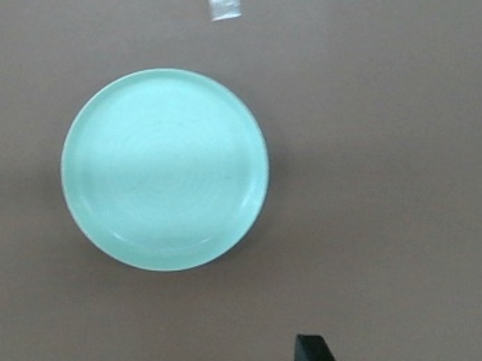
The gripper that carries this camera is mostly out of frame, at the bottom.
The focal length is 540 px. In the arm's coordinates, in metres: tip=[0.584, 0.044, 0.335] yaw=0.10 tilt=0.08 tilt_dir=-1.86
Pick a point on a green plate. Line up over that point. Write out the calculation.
Green plate: at (165, 170)
Spot straight below the gripper: (171, 152)
Error right in the image ≈ -0.006 m
Error up in the image ≈ -0.017 m
Image right, in the arm's axes = (cos(yaw), sin(yaw)) = (cos(0.10), sin(0.10)) = (0.995, 0.100)
Image up, in the arm's axes = (-sin(yaw), cos(yaw)) = (-0.100, 0.995)
Move = error right × image right + error up × image up = -0.006 × (0.995, 0.100) + (-0.017) × (-0.100, 0.995) = (-0.004, -0.018) m
New position = tip + move = (0.584, 0.044) + (-0.004, -0.018) = (0.580, 0.026) m
Length of the move = √((-0.004)² + (-0.018)²) = 0.018 m
Lined up to begin with (within 0.02 m)? 0.018 < 0.02, so yes
